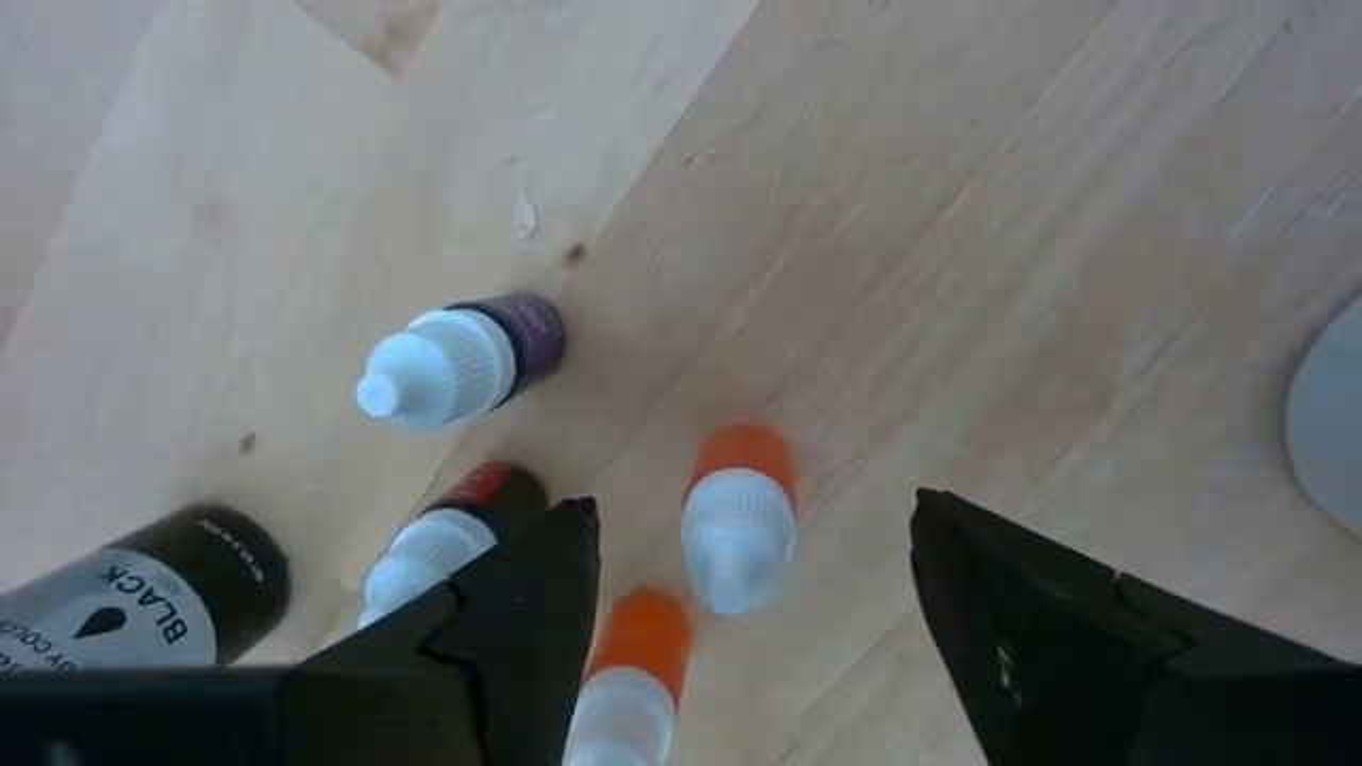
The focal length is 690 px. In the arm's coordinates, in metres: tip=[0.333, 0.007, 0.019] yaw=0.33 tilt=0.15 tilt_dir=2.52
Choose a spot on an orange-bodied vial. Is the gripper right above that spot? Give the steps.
Orange-bodied vial: pixel (635, 671)
Going straight down, the gripper lands at: (750, 509)
Error right in the picture ≈ -0.020 m
Error up in the picture ≈ -0.032 m
Picture right, in the arm's axes = (cos(yaw), sin(yaw)) = (cos(0.33), sin(0.33)) = (0.946, 0.324)
Picture up, in the arm's axes = (-sin(yaw), cos(yaw)) = (-0.324, 0.946)
Move = error right · picture right + error up · picture up = -0.020 · (0.946, 0.324) + (-0.032) · (-0.324, 0.946) = (-0.009, -0.037) m
New position = tip + move = (0.333, 0.007) + (-0.009, -0.037) = (0.324, -0.030) m
Length of the move = √((-0.009)² + (-0.037)²) = 0.038 m
Lined up (within 0.02 m)? 0.038 ≥ 0.02, so no
